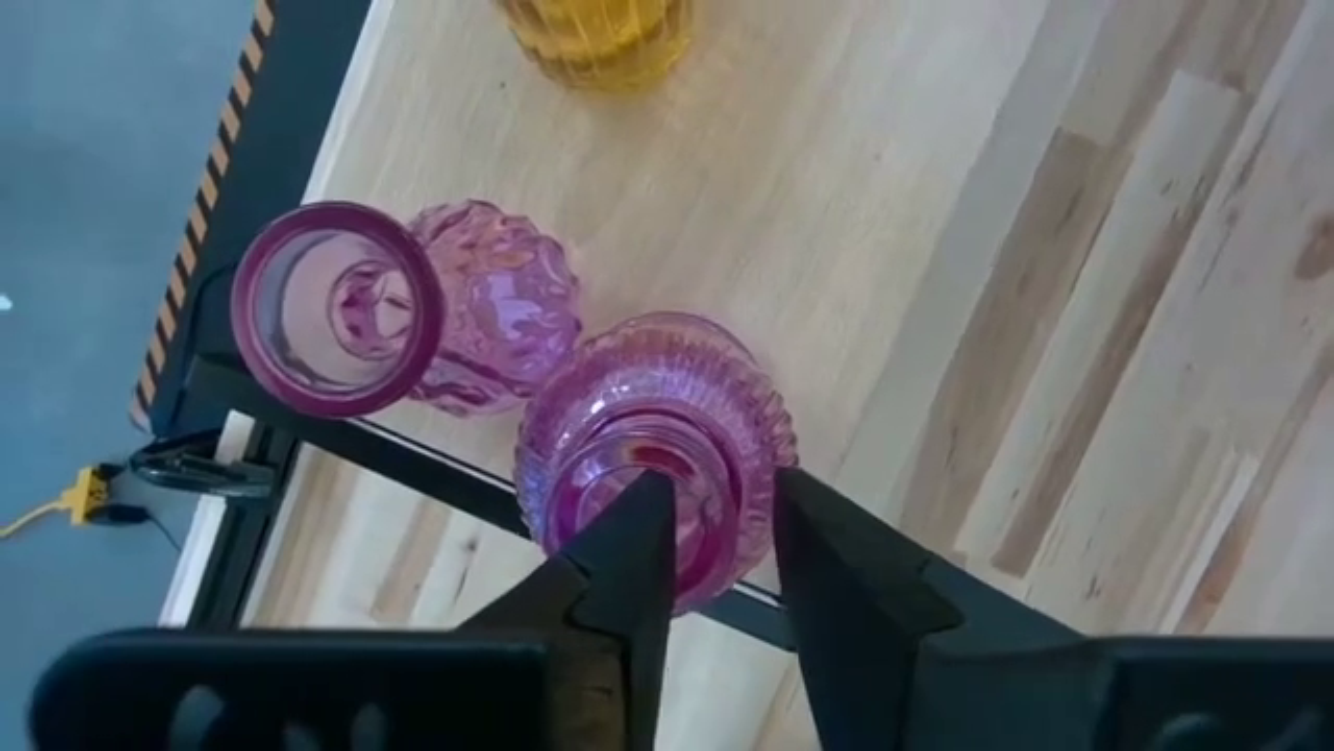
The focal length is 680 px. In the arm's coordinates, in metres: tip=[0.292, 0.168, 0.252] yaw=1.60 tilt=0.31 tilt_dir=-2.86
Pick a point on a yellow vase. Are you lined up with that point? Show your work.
Yellow vase: pixel (605, 42)
Going straight down, the gripper lands at: (729, 391)
Offset right in the picture ≈ -0.033 m
Offset up in the picture ≈ 0.105 m
Picture right, in the arm's axes = (cos(yaw), sin(yaw)) = (cos(1.60), sin(1.60)) = (-0.029, 1.000)
Picture up, in the arm's axes = (-sin(yaw), cos(yaw)) = (-1.000, -0.029)
Move = offset right × picture right + offset up × picture up = -0.033 × (-0.029, 1.000) + 0.105 × (-1.000, -0.029) = (-0.104, -0.036) m
Goal = tip + move = (0.292, 0.168) + (-0.104, -0.036) = (0.188, 0.132) m
Length of the move = √((-0.104)² + (-0.036)²) = 0.110 m
Lined up (within 0.02 m)? 0.110 ≥ 0.02, so no
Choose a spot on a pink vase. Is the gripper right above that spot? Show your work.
Pink vase: pixel (401, 334)
Going straight down, the gripper lands at: (729, 391)
Offset right in the picture ≈ -0.059 m
Offset up in the picture ≈ 0.027 m
Picture right, in the arm's axes = (cos(yaw), sin(yaw)) = (cos(1.60), sin(1.60)) = (-0.029, 1.000)
Picture up, in the arm's axes = (-sin(yaw), cos(yaw)) = (-1.000, -0.029)
Move = offset right × picture right + offset up × picture up = -0.059 × (-0.029, 1.000) + 0.027 × (-1.000, -0.029) = (-0.025, -0.060) m
Goal = tip + move = (0.292, 0.168) + (-0.025, -0.060) = (0.267, 0.108) m
Length of the move = √((-0.025)² + (-0.060)²) = 0.065 m
Lined up (within 0.02 m)? 0.065 ≥ 0.02, so no
